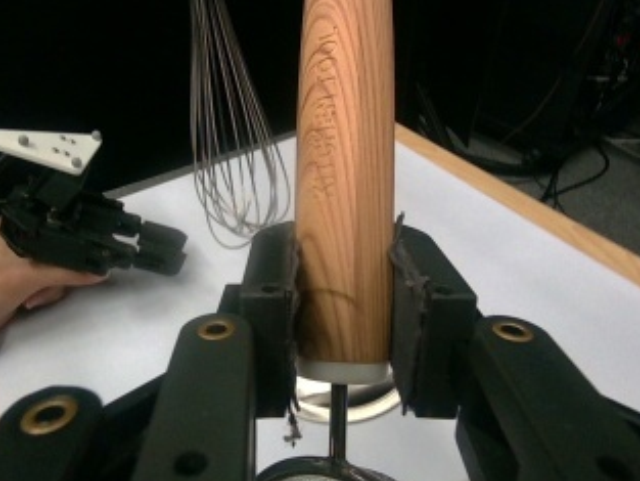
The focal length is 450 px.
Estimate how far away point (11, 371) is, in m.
0.349
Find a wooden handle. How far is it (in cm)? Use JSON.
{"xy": [344, 211], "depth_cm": 9.6}
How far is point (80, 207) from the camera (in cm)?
36.0
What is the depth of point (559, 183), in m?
1.570
